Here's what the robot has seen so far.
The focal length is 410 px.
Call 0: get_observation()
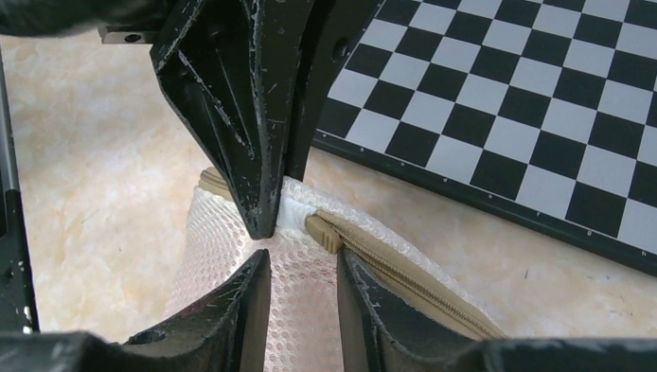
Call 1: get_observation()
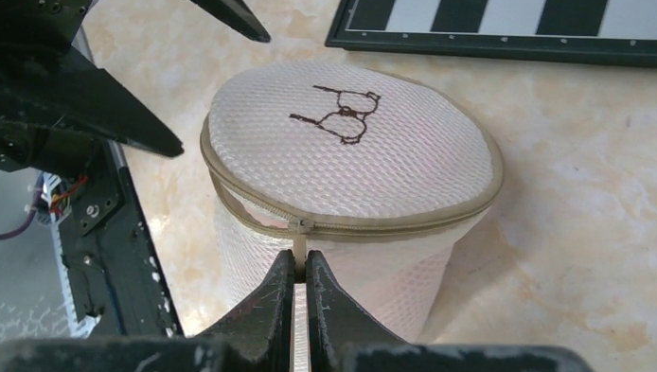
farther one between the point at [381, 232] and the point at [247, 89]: point at [247, 89]
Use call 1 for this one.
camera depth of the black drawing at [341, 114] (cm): 20.8
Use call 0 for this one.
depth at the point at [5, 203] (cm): 37.2
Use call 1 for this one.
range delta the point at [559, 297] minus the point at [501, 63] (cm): -5.8
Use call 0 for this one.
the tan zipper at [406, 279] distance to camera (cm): 13.5
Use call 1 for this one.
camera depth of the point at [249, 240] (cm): 17.0
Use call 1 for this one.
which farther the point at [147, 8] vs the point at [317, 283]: point at [147, 8]
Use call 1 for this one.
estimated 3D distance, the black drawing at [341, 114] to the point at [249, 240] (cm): 8.1
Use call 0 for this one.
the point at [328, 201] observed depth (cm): 14.8
